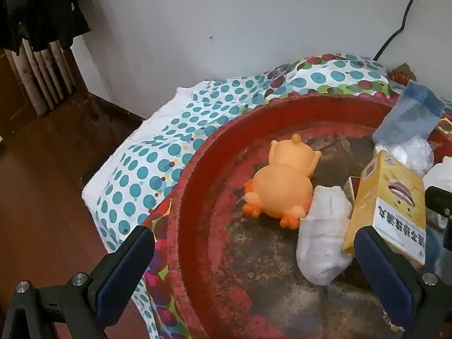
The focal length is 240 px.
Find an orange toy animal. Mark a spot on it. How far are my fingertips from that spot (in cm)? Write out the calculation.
Where the fingertips would meet: pixel (253, 221), depth ≈ 13.1 cm
Orange toy animal: pixel (279, 190), depth ≈ 18.2 cm
Forward = object depth - fingertip depth = 18.2 - 13.1 = 5.1 cm
Right of the fingertips ≈ 2.0 cm
Down from the fingertips ≈ -1.1 cm
Straight-line distance = √(forward² + right² + down²) = √(5.1² + 2.0² + (-1.1)²) = 5.6 cm
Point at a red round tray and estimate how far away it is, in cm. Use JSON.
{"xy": [281, 335], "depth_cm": 13.6}
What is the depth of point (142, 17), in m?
0.714
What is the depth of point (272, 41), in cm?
52.7
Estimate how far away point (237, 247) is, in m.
0.190
